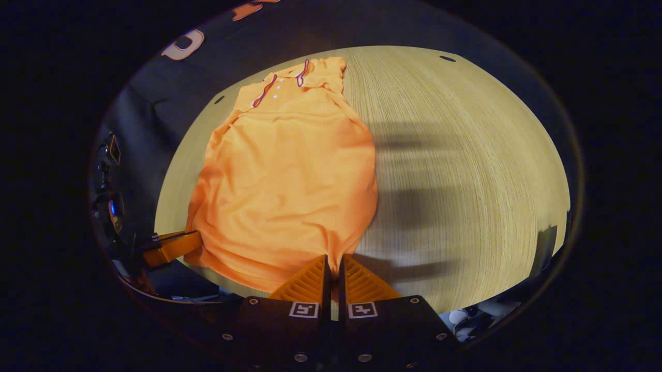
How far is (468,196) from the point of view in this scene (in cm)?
11.8

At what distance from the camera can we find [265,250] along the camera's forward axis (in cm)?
14.7

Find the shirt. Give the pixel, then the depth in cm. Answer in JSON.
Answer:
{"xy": [290, 170], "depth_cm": 17.0}

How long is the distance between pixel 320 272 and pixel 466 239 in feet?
0.427

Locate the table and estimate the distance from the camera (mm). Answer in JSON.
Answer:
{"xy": [465, 170], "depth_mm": 127}

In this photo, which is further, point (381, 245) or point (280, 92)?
point (280, 92)

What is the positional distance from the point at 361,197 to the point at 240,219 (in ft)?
0.446

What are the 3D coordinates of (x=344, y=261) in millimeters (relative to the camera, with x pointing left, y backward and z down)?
(-10, -120, 64)

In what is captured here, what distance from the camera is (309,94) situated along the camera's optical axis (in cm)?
22.9

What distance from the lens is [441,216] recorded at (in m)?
0.122

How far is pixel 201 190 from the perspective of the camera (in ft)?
0.664

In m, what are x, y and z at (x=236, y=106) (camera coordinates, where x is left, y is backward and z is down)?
(0.224, -0.293, -0.224)

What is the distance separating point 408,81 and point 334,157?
8.35 inches

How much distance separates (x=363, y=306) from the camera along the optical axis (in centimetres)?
6.1

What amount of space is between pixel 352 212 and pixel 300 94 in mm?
250

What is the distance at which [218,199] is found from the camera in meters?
0.189

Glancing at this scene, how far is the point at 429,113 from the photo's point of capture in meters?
0.162

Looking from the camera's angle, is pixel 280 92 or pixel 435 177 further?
pixel 280 92

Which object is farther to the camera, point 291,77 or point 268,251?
point 291,77
